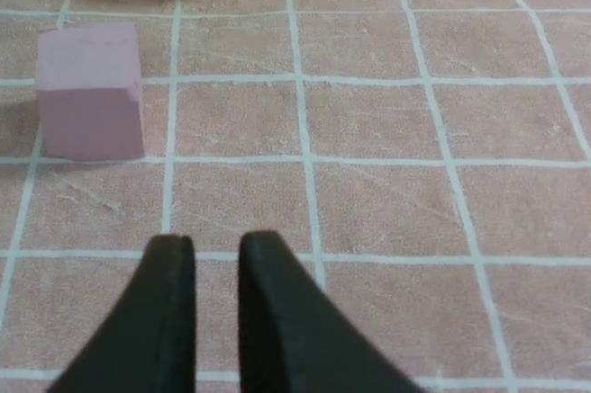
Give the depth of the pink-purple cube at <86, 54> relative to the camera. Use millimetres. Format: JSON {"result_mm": 281}
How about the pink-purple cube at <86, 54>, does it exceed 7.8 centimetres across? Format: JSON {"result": false}
